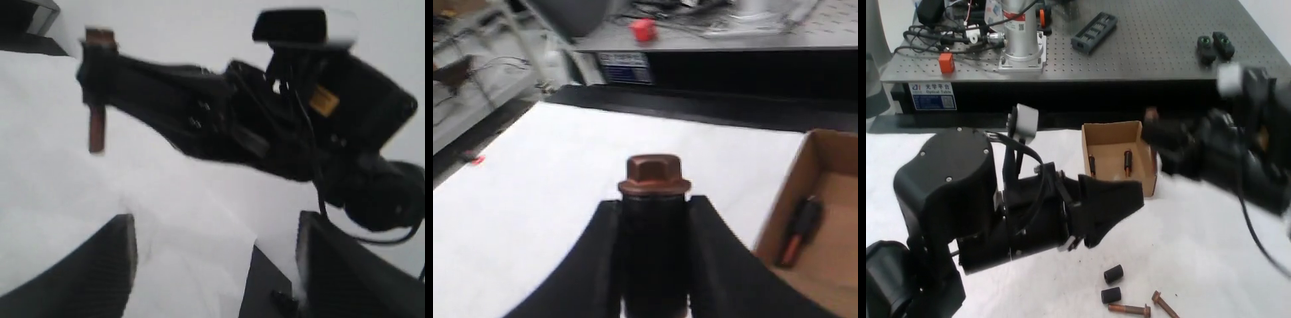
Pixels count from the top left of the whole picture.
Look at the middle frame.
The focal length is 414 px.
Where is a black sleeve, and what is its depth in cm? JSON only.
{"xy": [652, 257], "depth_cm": 10.5}
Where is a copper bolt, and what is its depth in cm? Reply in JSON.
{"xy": [654, 172], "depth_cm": 10.7}
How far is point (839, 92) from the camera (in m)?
0.522
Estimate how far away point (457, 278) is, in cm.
44.4
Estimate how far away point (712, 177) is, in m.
0.448
